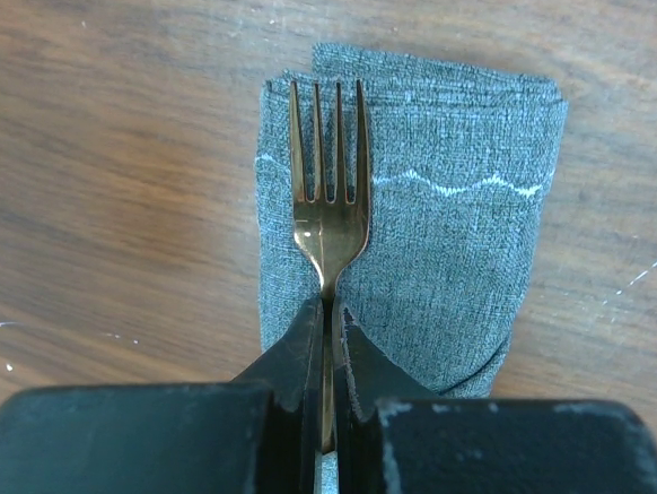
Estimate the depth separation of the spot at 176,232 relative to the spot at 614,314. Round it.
3 cm
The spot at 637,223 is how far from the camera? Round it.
14 cm
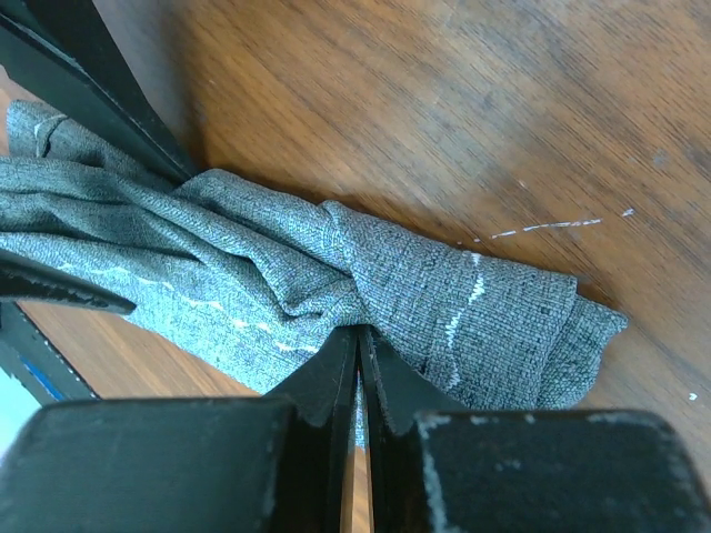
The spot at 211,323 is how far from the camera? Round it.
17 cm
